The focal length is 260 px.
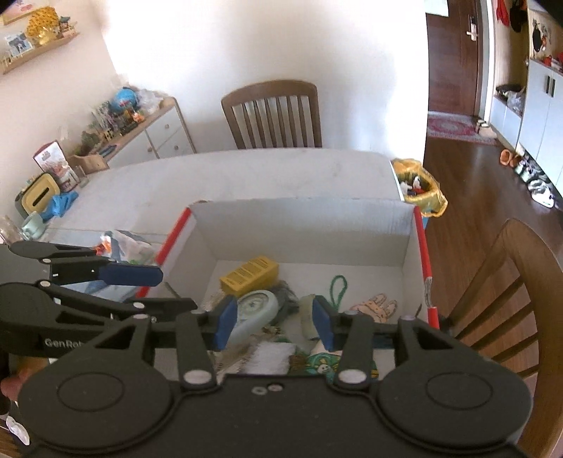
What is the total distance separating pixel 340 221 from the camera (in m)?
0.293

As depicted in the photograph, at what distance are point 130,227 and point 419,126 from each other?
127.0cm

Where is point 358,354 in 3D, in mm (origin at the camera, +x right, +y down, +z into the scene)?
(23, 32, 66)

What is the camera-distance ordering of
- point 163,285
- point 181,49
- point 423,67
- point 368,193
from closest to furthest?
point 163,285
point 368,193
point 423,67
point 181,49

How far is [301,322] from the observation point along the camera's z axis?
27.4cm

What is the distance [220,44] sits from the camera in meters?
0.965

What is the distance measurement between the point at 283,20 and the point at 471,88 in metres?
2.372

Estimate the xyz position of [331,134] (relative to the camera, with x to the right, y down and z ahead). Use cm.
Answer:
(28.1, -53.1, 122.0)

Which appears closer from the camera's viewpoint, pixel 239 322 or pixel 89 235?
pixel 239 322

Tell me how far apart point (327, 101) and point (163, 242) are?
1.022 meters

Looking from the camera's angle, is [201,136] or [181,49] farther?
[201,136]

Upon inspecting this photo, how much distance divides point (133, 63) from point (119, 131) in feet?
1.433

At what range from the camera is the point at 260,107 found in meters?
1.137

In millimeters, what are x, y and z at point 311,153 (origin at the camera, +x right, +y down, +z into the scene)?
(80, -195, 562)

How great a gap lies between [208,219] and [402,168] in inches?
45.07

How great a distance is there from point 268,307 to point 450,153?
224.7cm

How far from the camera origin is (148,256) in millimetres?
431

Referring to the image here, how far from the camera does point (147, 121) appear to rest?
3.601 ft

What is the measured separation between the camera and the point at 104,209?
0.619 m

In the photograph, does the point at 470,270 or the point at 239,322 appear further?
the point at 470,270

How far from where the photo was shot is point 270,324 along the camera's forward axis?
0.290m

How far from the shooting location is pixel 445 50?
1.661 metres

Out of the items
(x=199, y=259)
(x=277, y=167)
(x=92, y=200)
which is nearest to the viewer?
(x=199, y=259)
